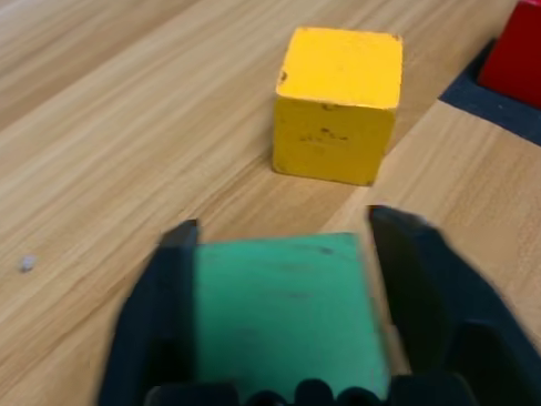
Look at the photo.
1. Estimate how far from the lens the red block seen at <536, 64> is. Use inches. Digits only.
7.0
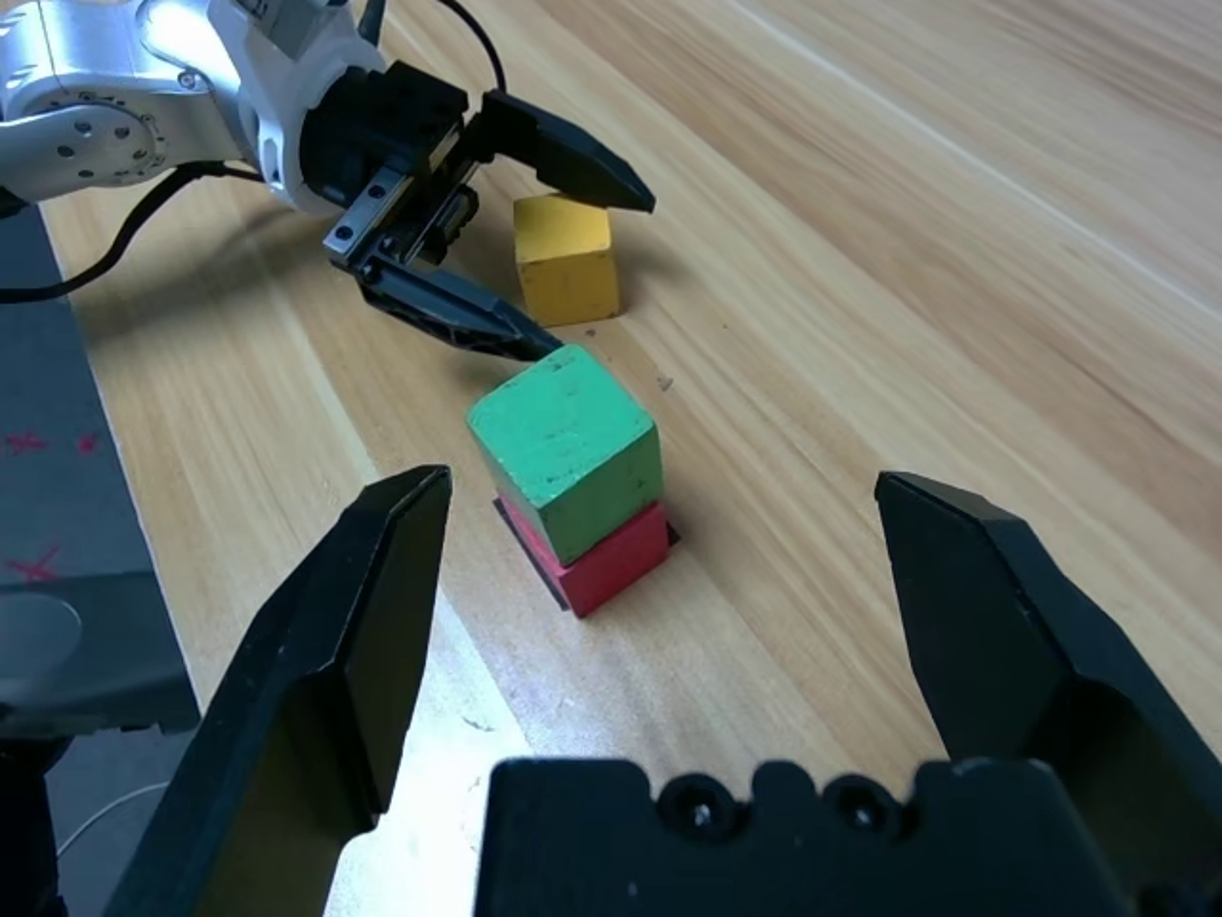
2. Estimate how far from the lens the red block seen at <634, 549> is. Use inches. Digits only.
9.7
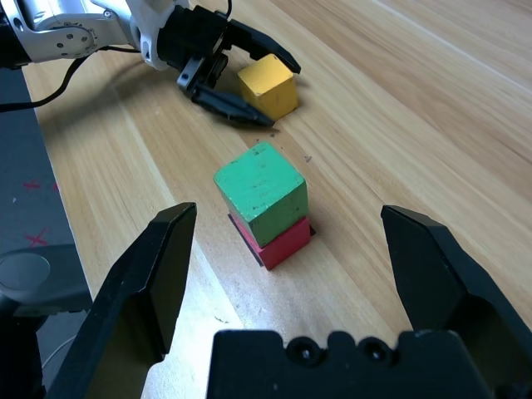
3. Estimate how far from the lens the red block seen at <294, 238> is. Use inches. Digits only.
8.9
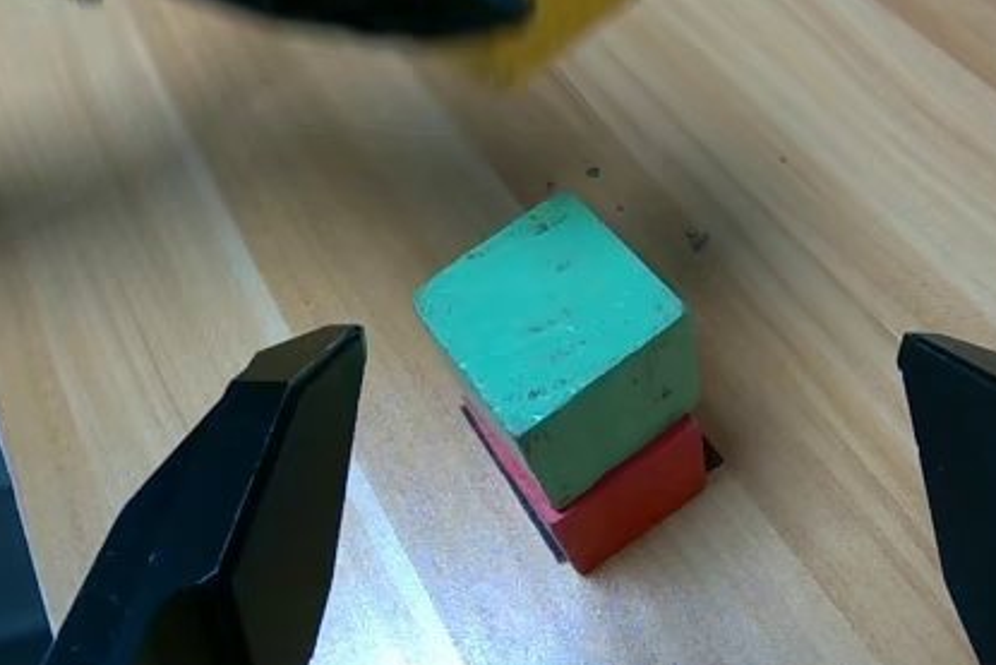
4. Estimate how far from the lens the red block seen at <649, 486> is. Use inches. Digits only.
8.5
